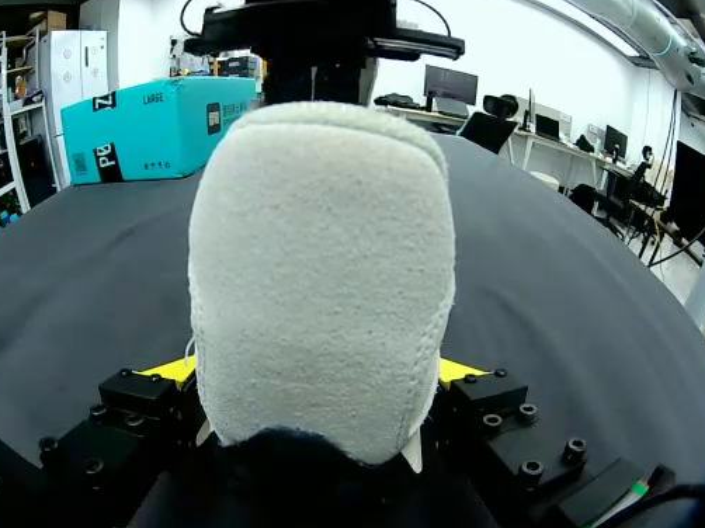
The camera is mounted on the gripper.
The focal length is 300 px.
Let me know the depth of pixel (x=388, y=100).

250.5 cm

Compute the depth of pixel (x=84, y=253) in camera coordinates.

19.4 cm

Estimate depth: pixel (x=115, y=346).

12.7 cm

I'd like the distance from the camera to pixel (x=139, y=90).

29.0 cm

How far does the camera sit from pixel (x=99, y=291)?

16.0 cm

Which sits further from the lens, pixel (x=445, y=440) or pixel (x=549, y=308)?

Pixel (x=549, y=308)

